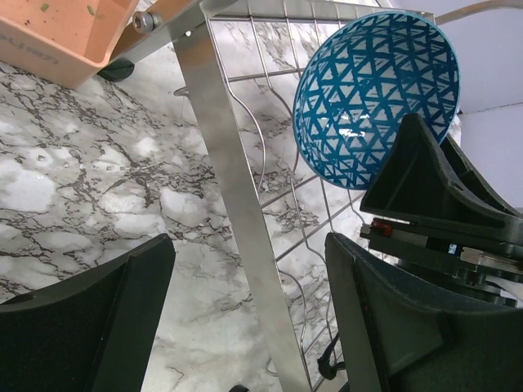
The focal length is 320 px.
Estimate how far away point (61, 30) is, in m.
0.17
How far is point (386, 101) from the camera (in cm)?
23.8
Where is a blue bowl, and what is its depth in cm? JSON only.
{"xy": [387, 67], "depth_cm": 22.7}
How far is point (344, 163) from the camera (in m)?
0.24
